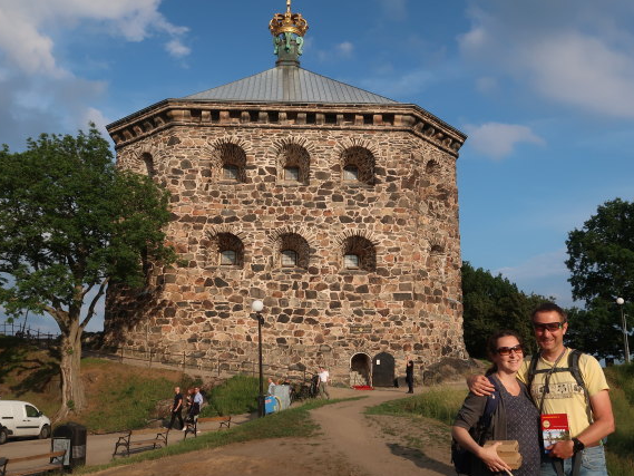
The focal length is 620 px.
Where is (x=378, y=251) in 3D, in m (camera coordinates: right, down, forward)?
(2.39, 0.52, 24.15)

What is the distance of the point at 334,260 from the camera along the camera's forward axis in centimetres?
2404

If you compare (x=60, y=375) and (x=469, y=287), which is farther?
(x=469, y=287)

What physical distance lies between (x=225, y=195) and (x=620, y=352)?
22.0 metres

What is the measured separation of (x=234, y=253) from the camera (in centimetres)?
2486

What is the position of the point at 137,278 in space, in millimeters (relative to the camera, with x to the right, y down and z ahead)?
(-6287, 1403, 21789)

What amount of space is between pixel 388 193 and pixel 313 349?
6.78 metres

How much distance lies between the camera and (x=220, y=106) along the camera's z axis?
81.2ft

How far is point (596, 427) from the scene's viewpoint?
13.7 feet

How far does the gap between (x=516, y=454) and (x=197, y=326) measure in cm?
2036

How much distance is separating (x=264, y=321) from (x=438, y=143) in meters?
10.7

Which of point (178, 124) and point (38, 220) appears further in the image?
point (178, 124)

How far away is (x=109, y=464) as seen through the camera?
11.7 meters

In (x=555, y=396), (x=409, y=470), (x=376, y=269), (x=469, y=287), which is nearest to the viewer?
(x=555, y=396)

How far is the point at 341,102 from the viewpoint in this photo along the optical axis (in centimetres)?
2555

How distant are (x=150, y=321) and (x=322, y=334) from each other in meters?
6.61

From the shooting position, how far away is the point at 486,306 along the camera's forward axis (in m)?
34.3

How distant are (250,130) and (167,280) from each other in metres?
6.74

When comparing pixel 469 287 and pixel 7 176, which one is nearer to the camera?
pixel 7 176

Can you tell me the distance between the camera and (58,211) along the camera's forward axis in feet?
68.4

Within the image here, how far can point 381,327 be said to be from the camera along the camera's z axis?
77.3 feet

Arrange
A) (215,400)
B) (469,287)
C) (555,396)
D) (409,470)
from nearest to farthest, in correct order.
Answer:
(555,396) → (409,470) → (215,400) → (469,287)

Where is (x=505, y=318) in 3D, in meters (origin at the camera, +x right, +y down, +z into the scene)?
(10.26, 4.37, 33.72)
